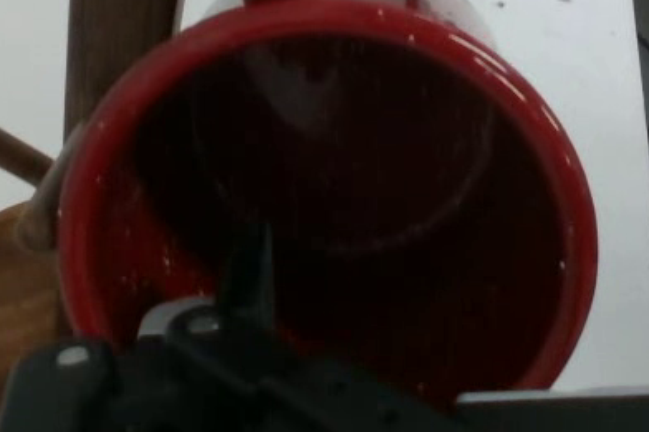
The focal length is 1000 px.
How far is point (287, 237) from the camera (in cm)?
26.5
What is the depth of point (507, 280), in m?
0.219
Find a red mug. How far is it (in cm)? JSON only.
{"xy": [345, 113], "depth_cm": 25.0}
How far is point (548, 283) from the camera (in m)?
0.195
